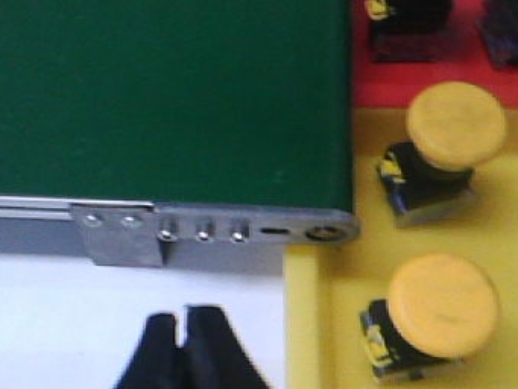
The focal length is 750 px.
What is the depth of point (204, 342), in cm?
9.9
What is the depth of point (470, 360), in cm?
32.7
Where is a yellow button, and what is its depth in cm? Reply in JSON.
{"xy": [442, 300], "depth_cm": 26.3}
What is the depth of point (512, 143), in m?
0.361
